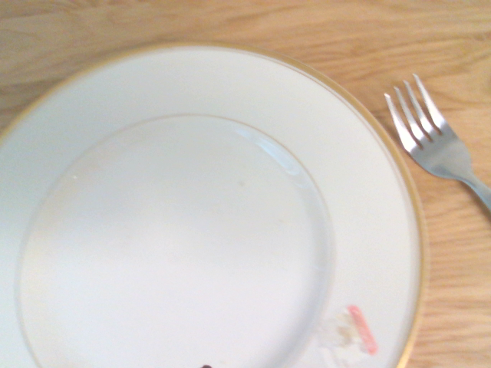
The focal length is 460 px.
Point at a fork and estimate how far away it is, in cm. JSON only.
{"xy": [435, 147], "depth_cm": 27.2}
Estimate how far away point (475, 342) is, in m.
0.25
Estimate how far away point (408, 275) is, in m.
0.23
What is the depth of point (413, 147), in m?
0.27
